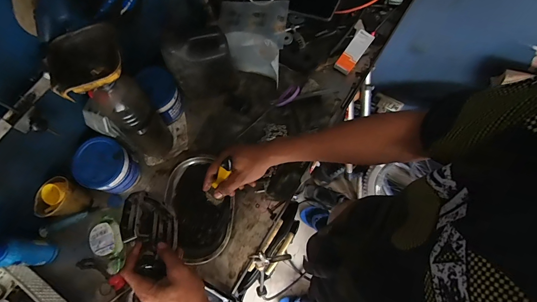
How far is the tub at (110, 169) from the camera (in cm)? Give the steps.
Opposite edges: (70, 167), (139, 167)
Real size: about 14.8 cm
Apparent size = 139 - 70 = 69 px
Focal length: about 290 px
Distance from the camera = focal length * real size / apparent size = 290 * 14.8 / 69 = 62.2 cm
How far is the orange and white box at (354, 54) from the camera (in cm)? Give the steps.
Opposite edges: (367, 32), (339, 71)
Real size: about 11.4 cm
Apparent size = sqrt((367 - 339)^2 + (71 - 32)^2) = 48 px
Distance from the camera = focal length * real size / apparent size = 290 * 11.4 / 48 = 68.9 cm
